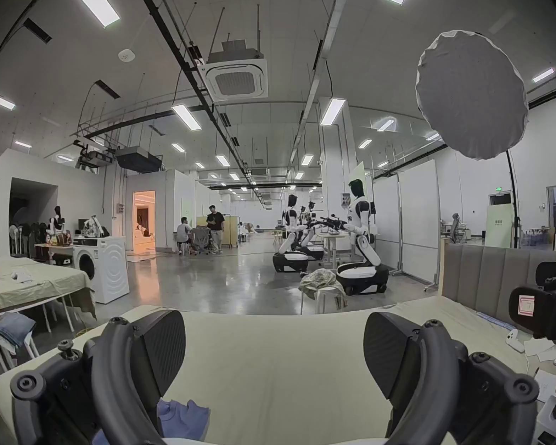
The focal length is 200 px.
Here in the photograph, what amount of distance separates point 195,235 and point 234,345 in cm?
618.8

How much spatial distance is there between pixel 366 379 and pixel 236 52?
11.915ft

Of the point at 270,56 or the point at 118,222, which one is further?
the point at 118,222

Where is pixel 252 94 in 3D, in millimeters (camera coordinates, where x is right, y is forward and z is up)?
(-453, 3116, 2287)

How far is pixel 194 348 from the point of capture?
67.9cm

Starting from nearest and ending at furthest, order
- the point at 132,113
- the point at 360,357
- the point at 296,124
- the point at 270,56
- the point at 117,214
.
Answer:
the point at 360,357 < the point at 270,56 < the point at 132,113 < the point at 117,214 < the point at 296,124

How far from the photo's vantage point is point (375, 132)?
7777 millimetres

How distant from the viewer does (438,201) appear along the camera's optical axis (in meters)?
2.19

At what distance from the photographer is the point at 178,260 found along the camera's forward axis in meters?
5.51

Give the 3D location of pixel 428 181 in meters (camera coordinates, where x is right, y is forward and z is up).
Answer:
(2.182, 2.348, 0.590)

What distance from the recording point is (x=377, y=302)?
84.38 inches

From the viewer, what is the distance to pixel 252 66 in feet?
7.78

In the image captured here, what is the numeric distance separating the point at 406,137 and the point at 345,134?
4.31 m

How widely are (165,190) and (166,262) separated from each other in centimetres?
311.8

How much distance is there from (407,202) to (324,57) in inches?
126.97

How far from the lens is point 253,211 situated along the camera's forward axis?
839.4 cm

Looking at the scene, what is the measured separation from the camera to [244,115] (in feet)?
22.89

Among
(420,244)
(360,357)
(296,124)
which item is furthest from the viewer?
(296,124)

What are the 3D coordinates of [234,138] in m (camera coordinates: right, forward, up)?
(-1.993, 8.539, 3.835)

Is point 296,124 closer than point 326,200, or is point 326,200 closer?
point 326,200

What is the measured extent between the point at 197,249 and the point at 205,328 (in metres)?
6.18

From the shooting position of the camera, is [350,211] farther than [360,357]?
Yes

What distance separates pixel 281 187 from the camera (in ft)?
28.60
